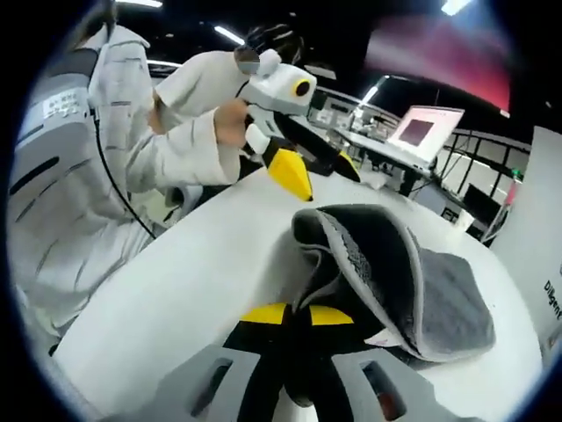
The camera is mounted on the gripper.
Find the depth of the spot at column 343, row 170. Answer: 25.3 centimetres
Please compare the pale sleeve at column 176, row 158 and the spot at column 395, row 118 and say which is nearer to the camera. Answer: the pale sleeve at column 176, row 158
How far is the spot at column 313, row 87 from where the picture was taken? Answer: 19.8 centimetres
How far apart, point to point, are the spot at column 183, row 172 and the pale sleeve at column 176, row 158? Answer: 2.8 centimetres
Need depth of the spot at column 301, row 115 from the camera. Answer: 24.1 centimetres
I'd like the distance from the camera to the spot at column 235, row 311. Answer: 12.4 centimetres
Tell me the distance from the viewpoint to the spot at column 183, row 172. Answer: 25.6 centimetres
